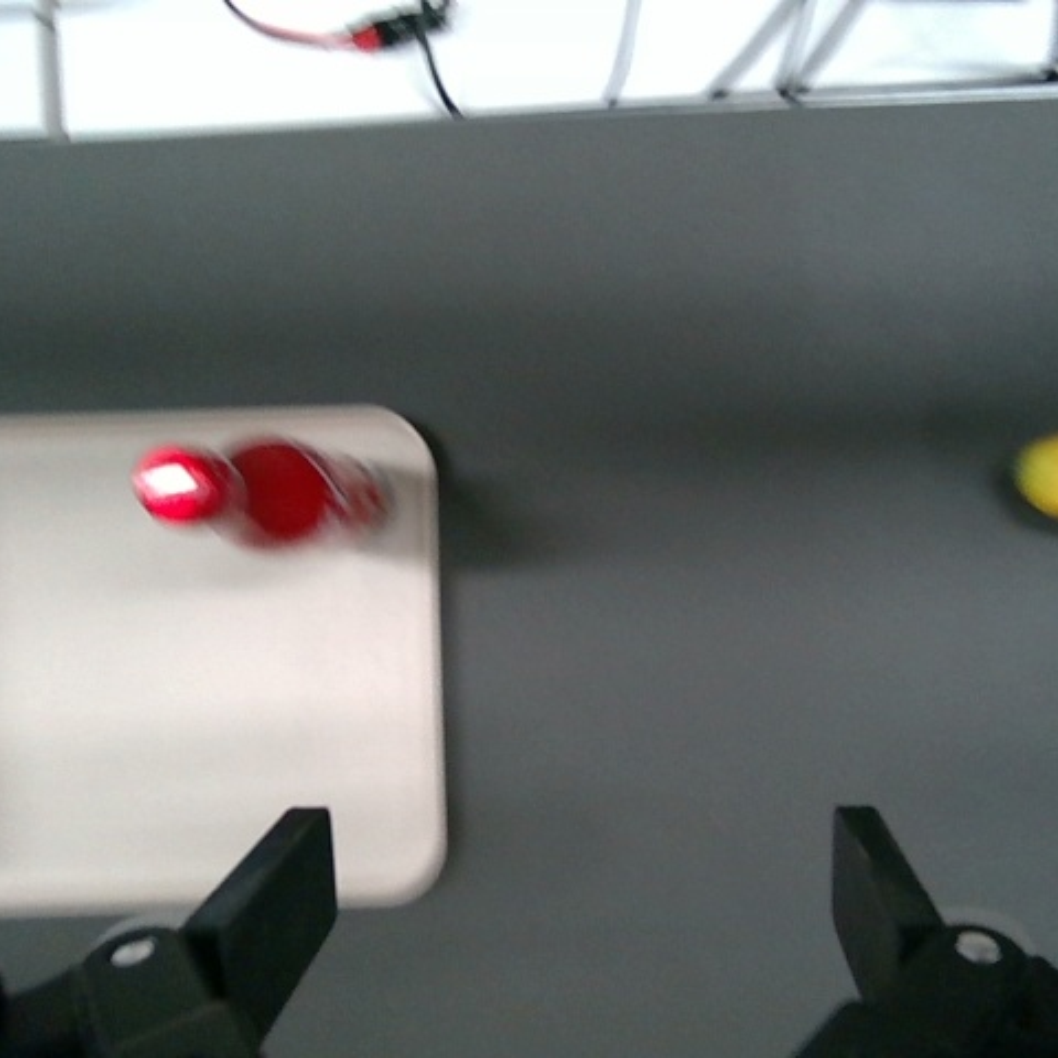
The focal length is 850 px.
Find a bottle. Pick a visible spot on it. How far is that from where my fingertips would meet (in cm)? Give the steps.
Where the fingertips would meet: at (574, 822), depth ≈ 15.5 cm
Bottle: at (272, 494), depth ≈ 33.9 cm
Forward = object depth - fingertip depth = 33.9 - 15.5 = 18.4 cm
Right of the fingertips ≈ -13.2 cm
Down from the fingertips ≈ -6.7 cm
Straight-line distance = sqrt(forward^2 + right^2 + down^2) = sqrt(18.4^2 + (-13.2)^2 + (-6.7)^2) = 23.6 cm
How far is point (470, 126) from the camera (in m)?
0.48
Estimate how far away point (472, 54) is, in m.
0.48
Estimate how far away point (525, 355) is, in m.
0.48
